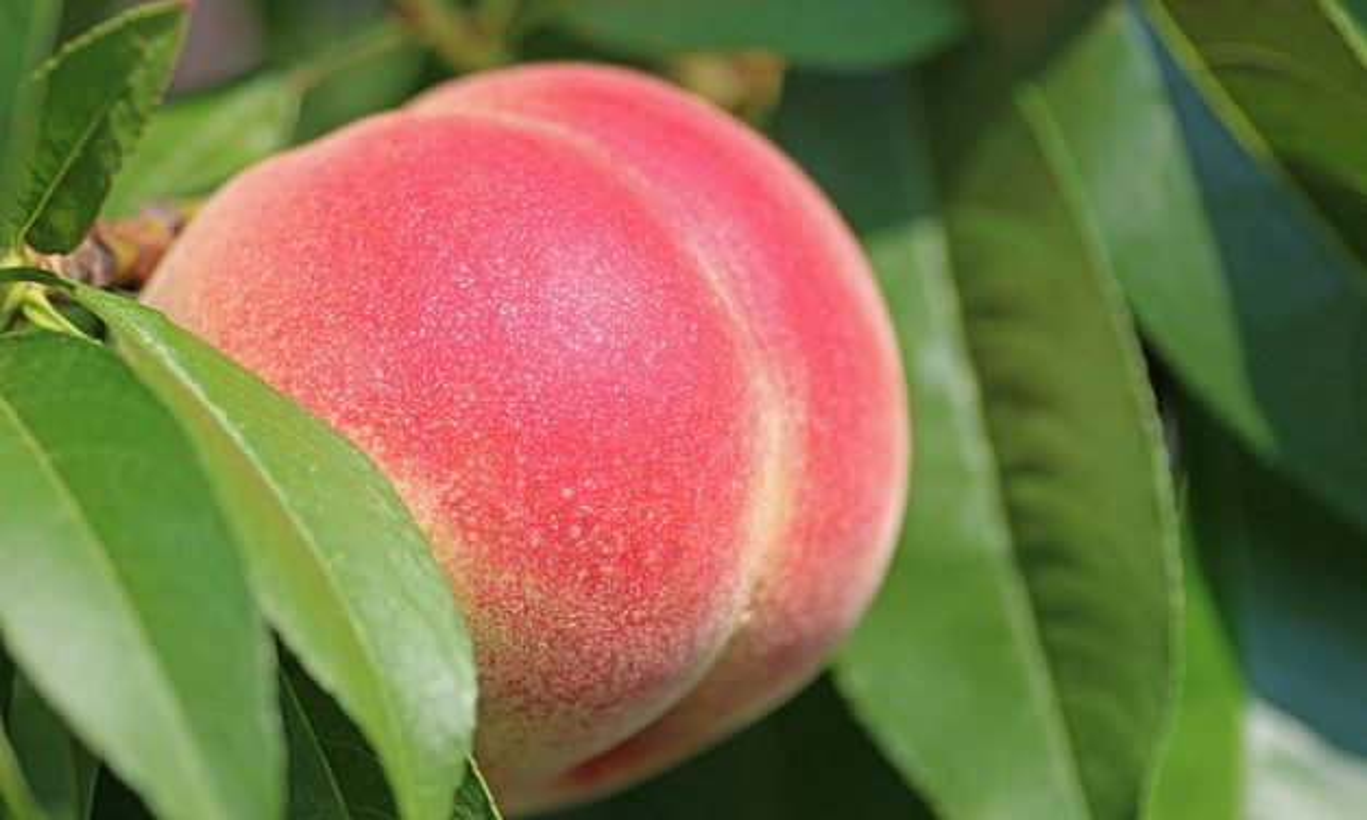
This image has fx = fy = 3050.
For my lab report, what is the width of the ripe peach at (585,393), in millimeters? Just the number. 64
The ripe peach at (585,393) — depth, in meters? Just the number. 0.267
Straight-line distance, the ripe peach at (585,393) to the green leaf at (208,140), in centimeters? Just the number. 9.9
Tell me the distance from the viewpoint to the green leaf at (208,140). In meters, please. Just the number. 0.350
